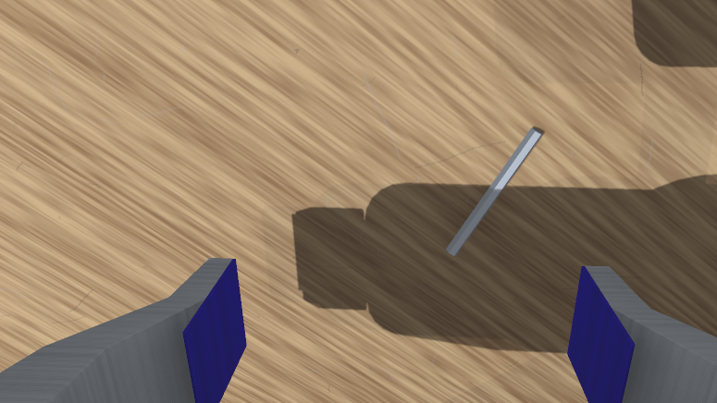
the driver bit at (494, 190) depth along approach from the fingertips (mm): 20
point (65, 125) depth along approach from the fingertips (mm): 27
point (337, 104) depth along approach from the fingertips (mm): 24
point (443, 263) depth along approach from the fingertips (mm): 24
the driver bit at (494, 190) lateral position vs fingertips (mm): right by 21
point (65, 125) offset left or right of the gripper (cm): left by 8.7
